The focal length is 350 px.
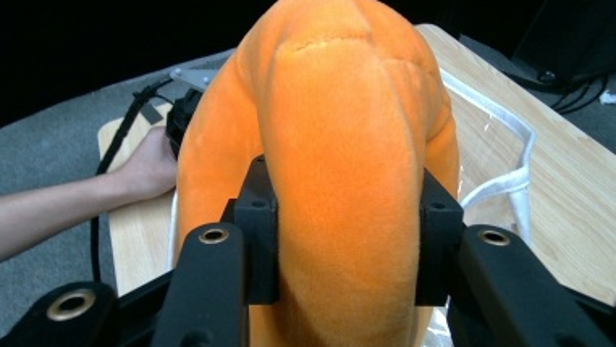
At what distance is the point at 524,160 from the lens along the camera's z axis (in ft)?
0.652

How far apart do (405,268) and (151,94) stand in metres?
0.360

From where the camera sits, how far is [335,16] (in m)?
0.075

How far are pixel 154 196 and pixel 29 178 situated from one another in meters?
1.252

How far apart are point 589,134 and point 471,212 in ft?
4.053

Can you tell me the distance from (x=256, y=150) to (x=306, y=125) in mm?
47

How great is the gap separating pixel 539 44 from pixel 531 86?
0.524 ft

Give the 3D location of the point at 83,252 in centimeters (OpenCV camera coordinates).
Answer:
(-72.0, 25.4, 111.5)

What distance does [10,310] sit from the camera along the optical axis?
101.2 centimetres

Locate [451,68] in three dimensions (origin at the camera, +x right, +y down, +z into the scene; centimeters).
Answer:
(23.0, -16.8, 55.9)

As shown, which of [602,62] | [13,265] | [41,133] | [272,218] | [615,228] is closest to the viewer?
[272,218]

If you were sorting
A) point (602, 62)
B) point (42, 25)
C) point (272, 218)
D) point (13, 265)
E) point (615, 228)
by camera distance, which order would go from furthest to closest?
point (602, 62) → point (13, 265) → point (42, 25) → point (615, 228) → point (272, 218)

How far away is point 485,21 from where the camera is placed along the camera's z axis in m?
1.384

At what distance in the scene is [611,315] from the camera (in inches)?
2.40

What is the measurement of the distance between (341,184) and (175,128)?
336mm

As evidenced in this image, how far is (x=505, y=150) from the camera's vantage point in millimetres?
450

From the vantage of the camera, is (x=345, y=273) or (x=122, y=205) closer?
(x=345, y=273)

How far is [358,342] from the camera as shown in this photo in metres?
0.072

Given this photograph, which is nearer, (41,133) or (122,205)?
(122,205)

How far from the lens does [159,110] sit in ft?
1.704

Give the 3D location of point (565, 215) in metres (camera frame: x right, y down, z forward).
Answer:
(0.286, 0.047, 0.391)

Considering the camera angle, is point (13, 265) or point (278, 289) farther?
point (13, 265)

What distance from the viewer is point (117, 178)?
0.386 metres
